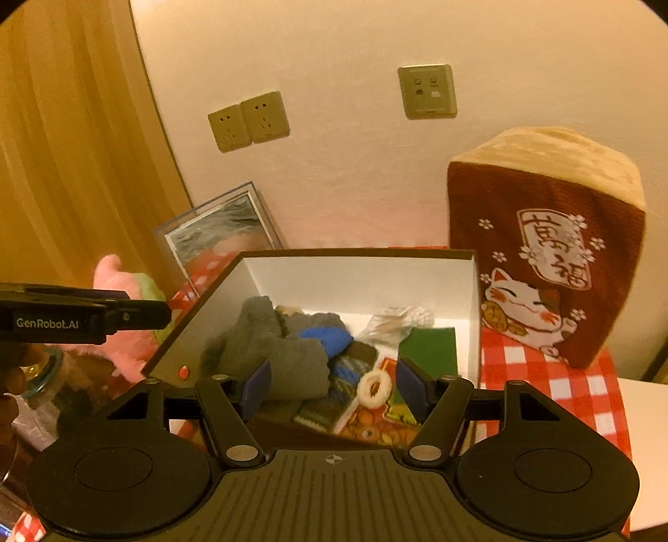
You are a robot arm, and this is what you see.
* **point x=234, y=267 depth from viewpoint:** 459 mm
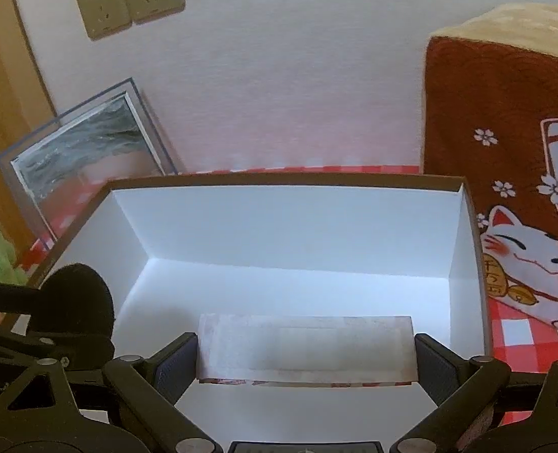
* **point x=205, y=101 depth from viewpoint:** 504 mm
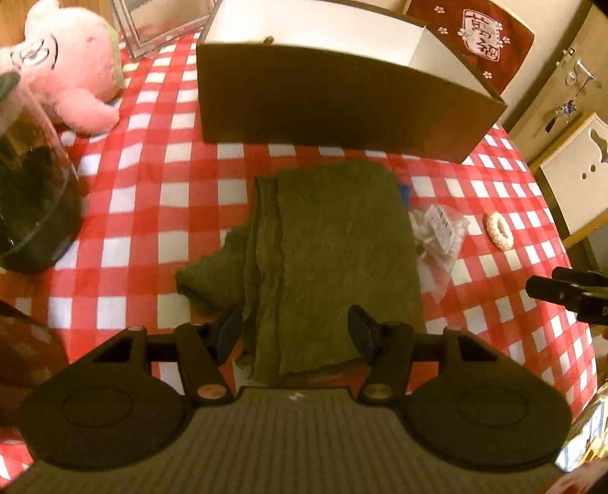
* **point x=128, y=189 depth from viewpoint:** 242 mm
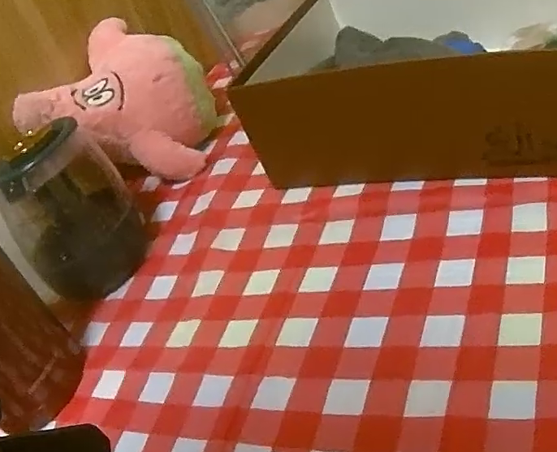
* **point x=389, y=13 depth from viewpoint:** 674 mm
